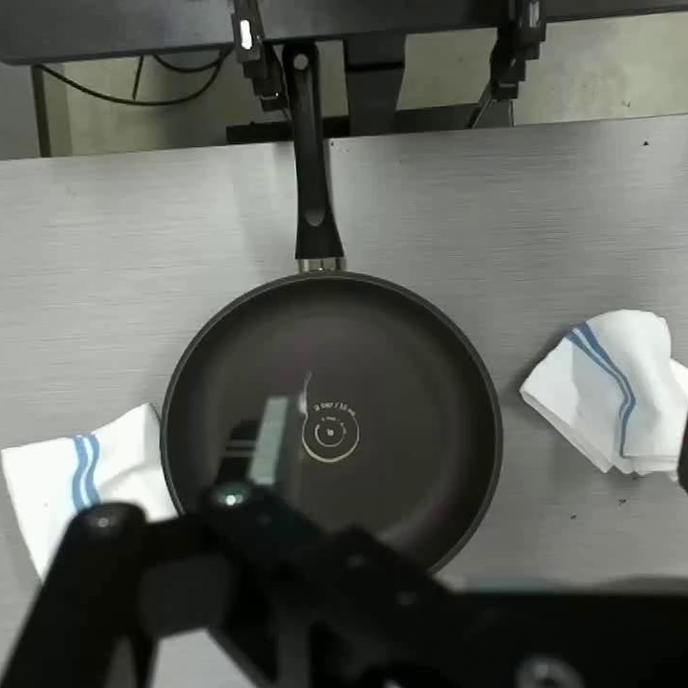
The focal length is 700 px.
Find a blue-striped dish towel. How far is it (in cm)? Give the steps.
Pixel: (608, 388)
Opposite edges: (579, 449), (671, 348)
Apparent span = √((671 − 579)² + (449 − 348)²) = 137 px
Real span ≈ 13.1 cm
Depth = focal length × real span / apparent span = 700 × 13.1 / 137 = 66.9 cm
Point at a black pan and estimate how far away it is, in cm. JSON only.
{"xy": [332, 335], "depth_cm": 68.5}
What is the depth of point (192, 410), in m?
0.685
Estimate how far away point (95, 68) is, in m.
1.579
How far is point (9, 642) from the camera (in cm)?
74.7
